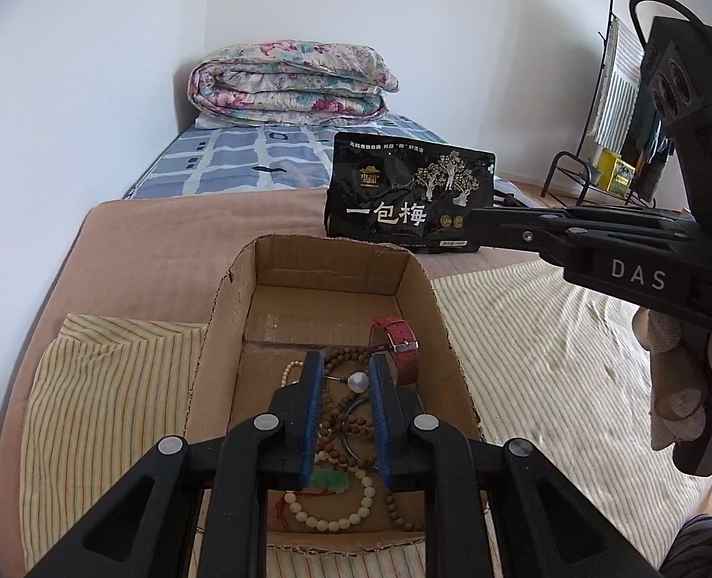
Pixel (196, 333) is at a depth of 26.4 cm.
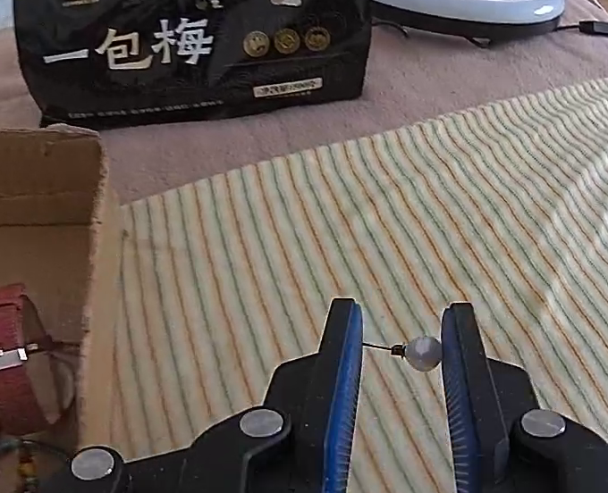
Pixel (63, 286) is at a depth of 26.3 cm.
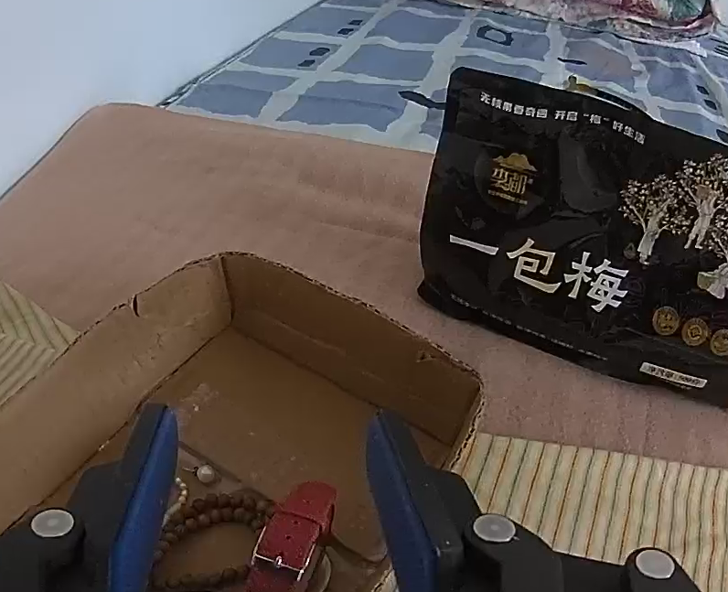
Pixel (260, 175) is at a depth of 47.2 cm.
